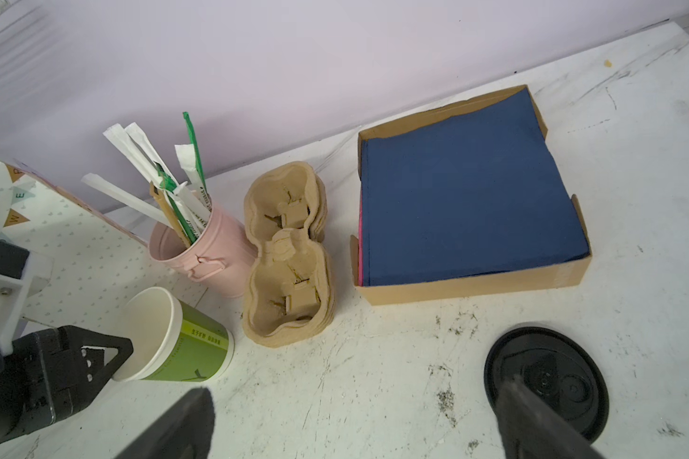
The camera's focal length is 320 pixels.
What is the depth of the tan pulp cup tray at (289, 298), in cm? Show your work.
Actual size: about 21.2 cm
Opposite edges: (288, 344), (289, 163)
Apparent size = sqrt((289 - 288)^2 + (344 - 163)^2) = 181 px
Depth = focal length * actual size / apparent size = 320 * 21.2 / 181 = 37.5 cm
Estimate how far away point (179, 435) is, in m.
0.08
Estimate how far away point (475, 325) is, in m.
0.31
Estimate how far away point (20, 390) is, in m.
0.23
